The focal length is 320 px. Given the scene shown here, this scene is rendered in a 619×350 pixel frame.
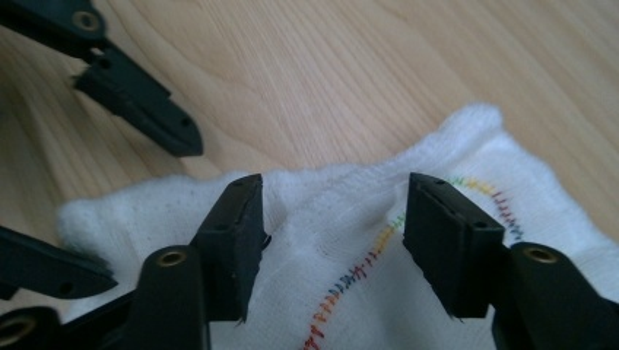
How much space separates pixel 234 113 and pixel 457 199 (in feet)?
0.310

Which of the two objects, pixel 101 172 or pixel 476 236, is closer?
pixel 476 236

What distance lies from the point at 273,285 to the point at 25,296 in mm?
80

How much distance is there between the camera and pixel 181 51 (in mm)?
142

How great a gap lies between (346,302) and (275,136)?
0.236 ft

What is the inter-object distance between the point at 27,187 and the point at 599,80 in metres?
0.282

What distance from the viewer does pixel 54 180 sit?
0.114 metres

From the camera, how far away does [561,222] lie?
12.5 cm

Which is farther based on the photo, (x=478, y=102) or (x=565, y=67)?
(x=565, y=67)

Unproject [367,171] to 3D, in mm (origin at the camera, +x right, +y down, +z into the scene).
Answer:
(21, -1, 114)

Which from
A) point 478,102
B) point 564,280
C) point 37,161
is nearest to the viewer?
point 564,280

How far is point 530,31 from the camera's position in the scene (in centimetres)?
18.7

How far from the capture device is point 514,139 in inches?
6.12

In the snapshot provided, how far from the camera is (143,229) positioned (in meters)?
0.092

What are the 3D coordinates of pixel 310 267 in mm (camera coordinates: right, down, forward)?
(0, 29, 97)

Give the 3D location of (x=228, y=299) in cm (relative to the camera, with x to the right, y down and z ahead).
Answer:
(-1.7, 2.7, 6.8)

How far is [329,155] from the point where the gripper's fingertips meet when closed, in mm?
27

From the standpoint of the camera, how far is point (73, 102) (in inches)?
4.94

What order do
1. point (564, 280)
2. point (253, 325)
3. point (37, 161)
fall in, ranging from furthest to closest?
point (37, 161), point (253, 325), point (564, 280)

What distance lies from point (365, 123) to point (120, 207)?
0.333 ft

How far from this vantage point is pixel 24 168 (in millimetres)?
114

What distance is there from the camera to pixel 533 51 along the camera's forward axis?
0.181m

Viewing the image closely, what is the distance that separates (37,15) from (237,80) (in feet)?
0.235

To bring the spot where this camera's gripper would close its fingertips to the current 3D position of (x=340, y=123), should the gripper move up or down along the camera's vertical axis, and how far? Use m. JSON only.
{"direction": "up", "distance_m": 0.030}

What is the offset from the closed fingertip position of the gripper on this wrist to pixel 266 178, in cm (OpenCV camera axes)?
(-2.5, -0.5, 0.9)

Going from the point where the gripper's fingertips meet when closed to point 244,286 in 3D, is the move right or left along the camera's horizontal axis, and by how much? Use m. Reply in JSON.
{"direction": "left", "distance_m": 0.023}
